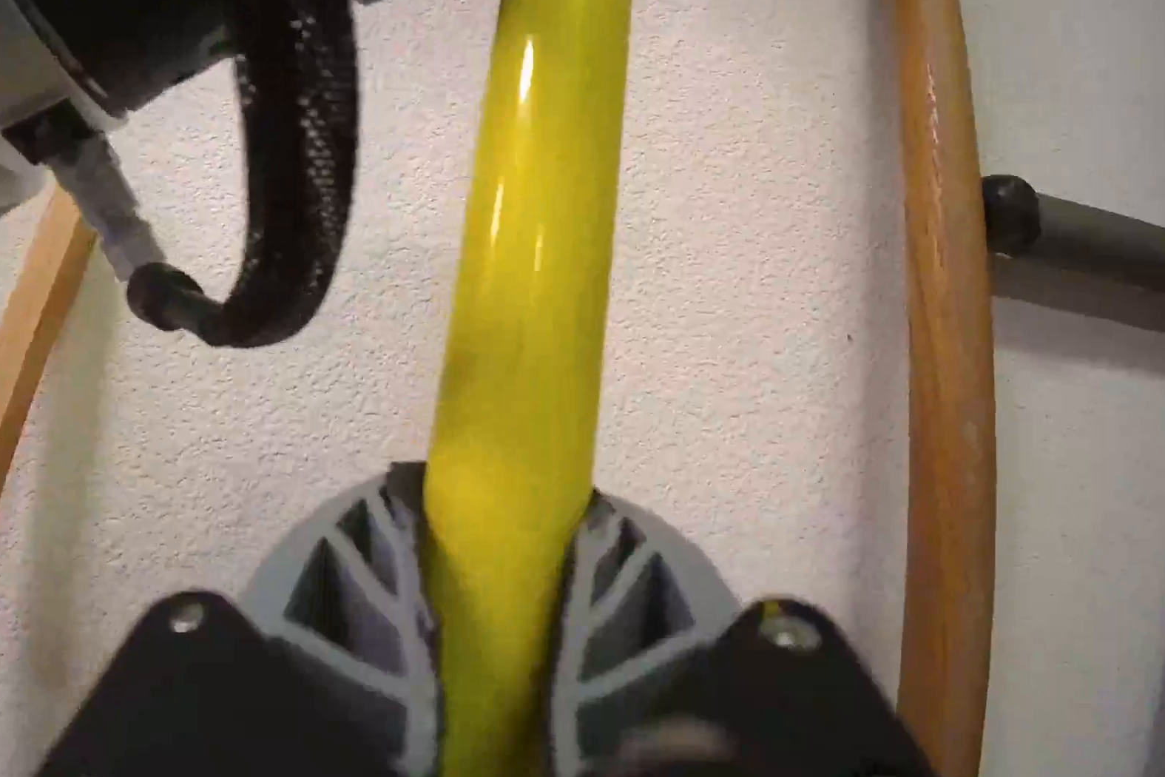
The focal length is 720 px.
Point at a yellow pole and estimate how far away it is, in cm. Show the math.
Pixel: (516, 419)
Opposite edges: (458, 278), (607, 301)
Apparent size = sqrt((607 - 458)**2 + (301 - 278)**2) = 151 px
Physical size ~ 2.3 cm
Distance = focal length * physical size / apparent size = 720 * 2.3 / 151 = 11.0 cm
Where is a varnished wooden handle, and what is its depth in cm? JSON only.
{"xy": [62, 246], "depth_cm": 32.8}
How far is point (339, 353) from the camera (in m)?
0.345
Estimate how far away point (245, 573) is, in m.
0.320
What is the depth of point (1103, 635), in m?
0.312
